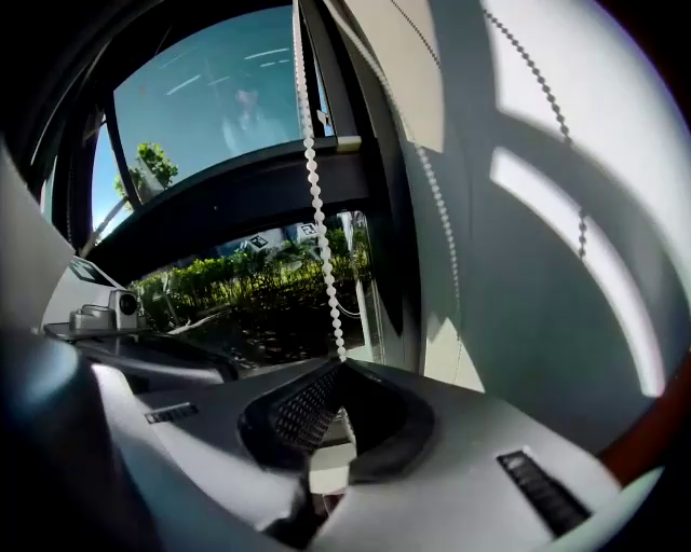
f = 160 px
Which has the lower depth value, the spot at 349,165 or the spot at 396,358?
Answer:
spot at 349,165
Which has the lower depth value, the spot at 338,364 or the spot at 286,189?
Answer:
spot at 338,364
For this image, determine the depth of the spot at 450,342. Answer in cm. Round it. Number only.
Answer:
17
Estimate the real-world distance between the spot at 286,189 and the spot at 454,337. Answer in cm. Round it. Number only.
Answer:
28
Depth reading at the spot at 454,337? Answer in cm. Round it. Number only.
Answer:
16
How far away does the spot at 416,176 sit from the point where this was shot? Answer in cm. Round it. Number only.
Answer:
16
